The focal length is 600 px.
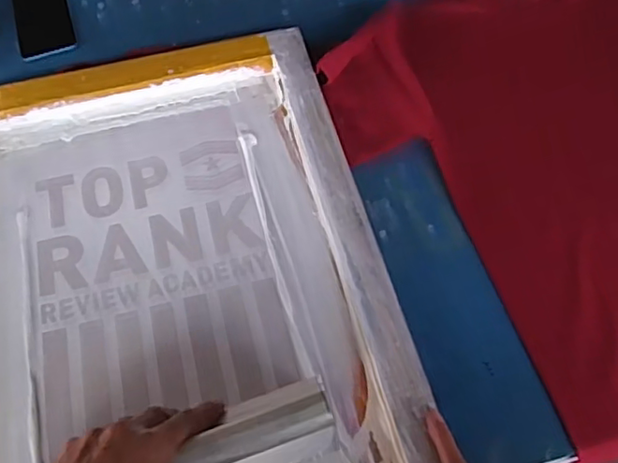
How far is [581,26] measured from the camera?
0.770 metres

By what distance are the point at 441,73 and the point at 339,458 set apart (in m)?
0.459

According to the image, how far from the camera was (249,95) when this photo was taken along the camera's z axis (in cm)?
73.0

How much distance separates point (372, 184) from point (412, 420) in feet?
0.858

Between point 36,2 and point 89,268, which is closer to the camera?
point 89,268

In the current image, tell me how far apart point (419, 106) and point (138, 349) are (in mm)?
417

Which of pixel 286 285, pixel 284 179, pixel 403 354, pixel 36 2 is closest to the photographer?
pixel 403 354

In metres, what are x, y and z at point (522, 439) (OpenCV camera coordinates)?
(0.186, 0.182, 0.545)

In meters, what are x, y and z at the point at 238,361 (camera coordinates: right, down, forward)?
(-0.069, 0.125, 0.574)

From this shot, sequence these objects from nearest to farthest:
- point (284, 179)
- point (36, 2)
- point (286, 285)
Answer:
1. point (286, 285)
2. point (284, 179)
3. point (36, 2)

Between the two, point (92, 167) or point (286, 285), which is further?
point (92, 167)

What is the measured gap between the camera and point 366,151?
0.690 m

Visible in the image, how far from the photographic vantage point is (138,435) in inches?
15.04

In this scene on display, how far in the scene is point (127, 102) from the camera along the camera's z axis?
70.6 cm

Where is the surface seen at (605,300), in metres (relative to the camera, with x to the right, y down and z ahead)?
(0.290, 0.068, 0.611)

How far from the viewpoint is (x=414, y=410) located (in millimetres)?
527

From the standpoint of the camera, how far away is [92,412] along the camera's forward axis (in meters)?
0.550

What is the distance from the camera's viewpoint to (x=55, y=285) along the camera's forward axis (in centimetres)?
60.9

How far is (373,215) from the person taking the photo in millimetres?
658

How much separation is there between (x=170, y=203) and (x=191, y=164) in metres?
0.056

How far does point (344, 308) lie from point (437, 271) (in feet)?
0.352

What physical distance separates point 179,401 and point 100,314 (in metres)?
0.124
